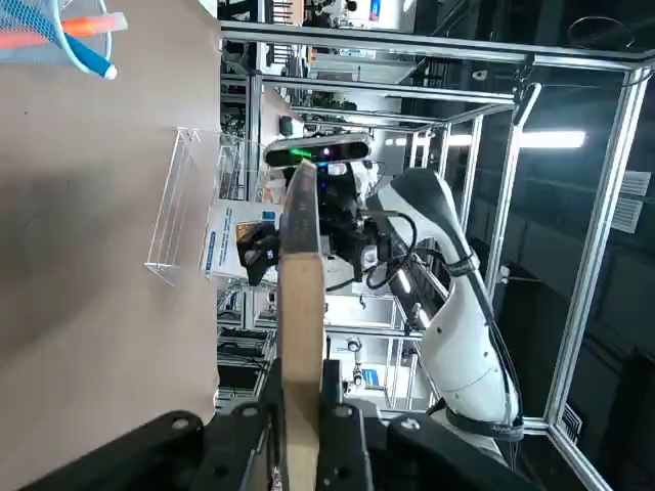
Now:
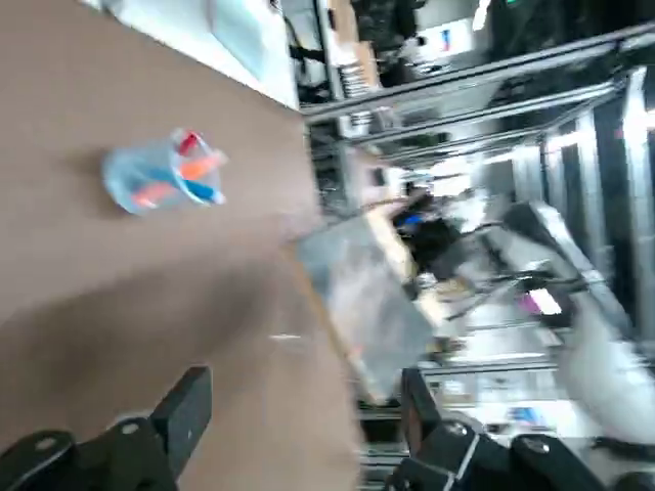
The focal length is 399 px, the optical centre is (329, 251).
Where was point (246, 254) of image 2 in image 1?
[131, 162]
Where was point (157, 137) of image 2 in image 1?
out of view
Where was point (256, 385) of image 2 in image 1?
[119, 312]
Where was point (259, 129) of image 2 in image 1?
[171, 22]
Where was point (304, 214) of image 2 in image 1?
[203, 136]
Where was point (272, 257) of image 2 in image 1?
[161, 175]
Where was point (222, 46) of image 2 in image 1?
out of view
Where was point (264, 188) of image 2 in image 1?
[165, 94]
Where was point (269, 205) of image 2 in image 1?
[168, 115]
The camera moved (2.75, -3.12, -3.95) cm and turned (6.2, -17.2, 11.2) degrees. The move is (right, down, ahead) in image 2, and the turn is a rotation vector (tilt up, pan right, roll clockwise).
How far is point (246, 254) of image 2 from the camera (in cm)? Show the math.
Match in image 1: (131, 162)
Lens distortion: small
Without the rotation = (131, 162) rotated by (-6.2, 17.2, -11.2) degrees = (258, 237)
Shift in y = 237 - 254 = -17 px
Pixels from centre = 237 - 251 = -14 px
Depth = (focal length * move down - pixels from centre * move ahead) / shift = (399 * (-3.12) - (-14) * (-3.95)) / (-17) = (-1244.88 - 55.3) / (-17) = -1300.18 / (-17) = 76.5 cm
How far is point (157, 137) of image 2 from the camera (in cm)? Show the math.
Match in image 1: out of view, so can't triangulate
Depth ~ 57.3 cm
